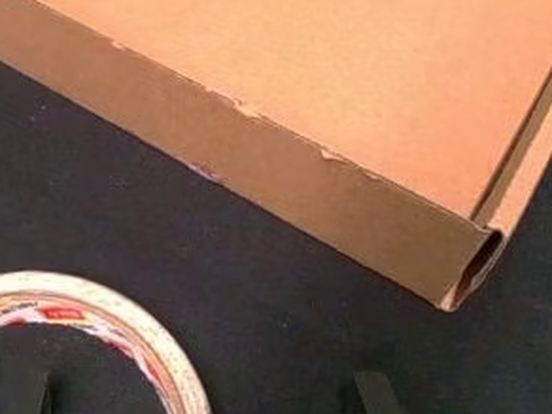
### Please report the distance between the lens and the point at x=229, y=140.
20.8 centimeters

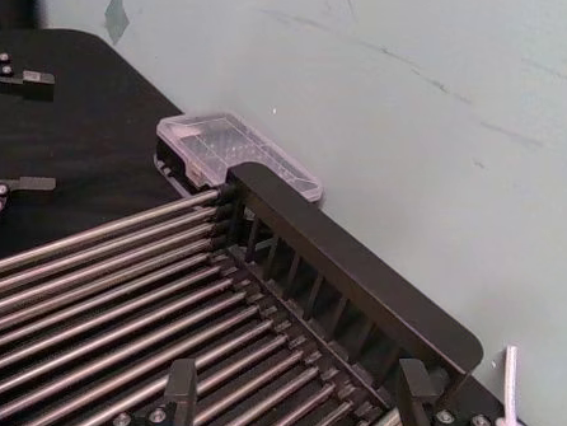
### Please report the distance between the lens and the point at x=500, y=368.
36.5 centimeters

